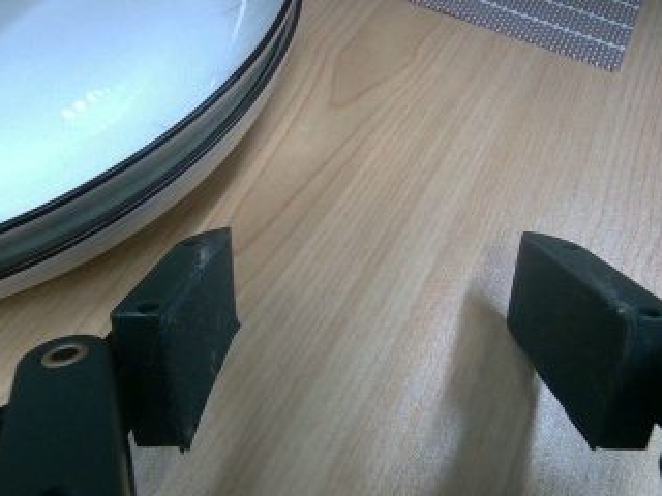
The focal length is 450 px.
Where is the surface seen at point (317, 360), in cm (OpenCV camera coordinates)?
(-0.3, 2.5, 10.0)

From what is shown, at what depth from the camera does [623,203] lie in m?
0.121

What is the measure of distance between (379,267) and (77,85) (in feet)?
0.323

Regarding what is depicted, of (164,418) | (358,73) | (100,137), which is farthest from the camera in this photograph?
(358,73)

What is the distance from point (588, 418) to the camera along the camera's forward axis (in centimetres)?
6.8

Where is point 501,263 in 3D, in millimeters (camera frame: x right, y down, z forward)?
(43, 4, 112)

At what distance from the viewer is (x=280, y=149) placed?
0.129m

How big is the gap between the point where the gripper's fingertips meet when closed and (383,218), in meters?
0.013

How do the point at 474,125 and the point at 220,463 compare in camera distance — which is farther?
the point at 474,125

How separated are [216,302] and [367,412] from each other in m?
0.041

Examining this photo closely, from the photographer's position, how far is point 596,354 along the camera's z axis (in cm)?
6.7

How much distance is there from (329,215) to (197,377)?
0.059m

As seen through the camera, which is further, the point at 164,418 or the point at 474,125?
the point at 474,125

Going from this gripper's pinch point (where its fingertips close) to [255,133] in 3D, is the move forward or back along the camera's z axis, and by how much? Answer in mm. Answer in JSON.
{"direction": "forward", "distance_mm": 21}

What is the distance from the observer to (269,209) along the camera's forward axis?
0.119m

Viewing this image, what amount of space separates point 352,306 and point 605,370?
54mm

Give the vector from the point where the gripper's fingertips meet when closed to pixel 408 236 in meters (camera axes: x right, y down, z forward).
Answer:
(0.009, -0.005, 0.004)

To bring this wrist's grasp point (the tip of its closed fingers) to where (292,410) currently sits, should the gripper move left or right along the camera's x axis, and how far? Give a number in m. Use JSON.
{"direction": "left", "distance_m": 0.019}

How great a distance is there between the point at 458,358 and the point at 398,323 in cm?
1.5

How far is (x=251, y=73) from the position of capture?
9.0cm

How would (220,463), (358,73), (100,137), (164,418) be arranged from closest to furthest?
(164,418)
(220,463)
(100,137)
(358,73)

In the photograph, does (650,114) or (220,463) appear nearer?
(220,463)

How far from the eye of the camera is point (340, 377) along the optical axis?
99 mm

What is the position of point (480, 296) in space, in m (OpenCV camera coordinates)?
(0.036, 0.012, 0.108)

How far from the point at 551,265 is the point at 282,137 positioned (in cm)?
8.2

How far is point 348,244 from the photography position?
0.114 meters

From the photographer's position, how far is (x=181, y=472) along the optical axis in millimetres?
89
